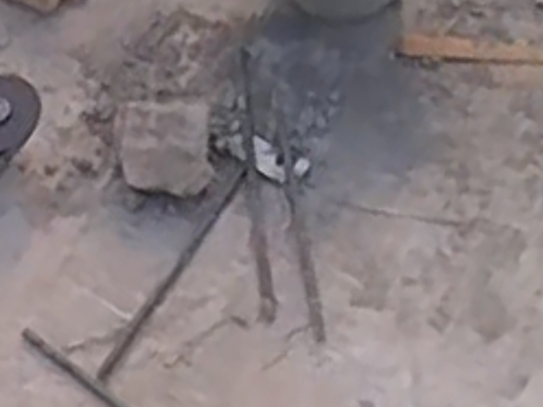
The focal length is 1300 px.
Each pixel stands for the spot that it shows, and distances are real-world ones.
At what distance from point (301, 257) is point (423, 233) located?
5.72 inches

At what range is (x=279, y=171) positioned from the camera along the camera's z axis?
1.556 metres

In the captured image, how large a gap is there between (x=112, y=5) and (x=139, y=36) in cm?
5.6

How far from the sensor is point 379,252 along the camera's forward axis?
1.507 meters

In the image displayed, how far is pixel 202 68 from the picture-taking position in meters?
1.629

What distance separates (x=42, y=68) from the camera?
1.635m

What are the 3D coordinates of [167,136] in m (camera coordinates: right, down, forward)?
(-0.121, -0.078, 1.515)

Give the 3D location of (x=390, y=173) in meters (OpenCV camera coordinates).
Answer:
(0.142, -0.035, 1.547)

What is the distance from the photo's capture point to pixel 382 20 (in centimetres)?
163.0

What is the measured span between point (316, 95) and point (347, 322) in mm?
294

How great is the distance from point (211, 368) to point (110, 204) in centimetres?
23.3

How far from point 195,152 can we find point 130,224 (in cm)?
12.0

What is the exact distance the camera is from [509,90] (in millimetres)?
1569

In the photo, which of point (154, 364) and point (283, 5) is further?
point (283, 5)

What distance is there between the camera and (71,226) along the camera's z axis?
5.063 ft

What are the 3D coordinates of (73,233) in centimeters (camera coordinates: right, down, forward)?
(-23.4, 3.5, 154.0)

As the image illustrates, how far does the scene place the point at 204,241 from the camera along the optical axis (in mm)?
1529

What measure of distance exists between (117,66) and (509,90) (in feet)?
1.601

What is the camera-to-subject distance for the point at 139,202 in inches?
60.93
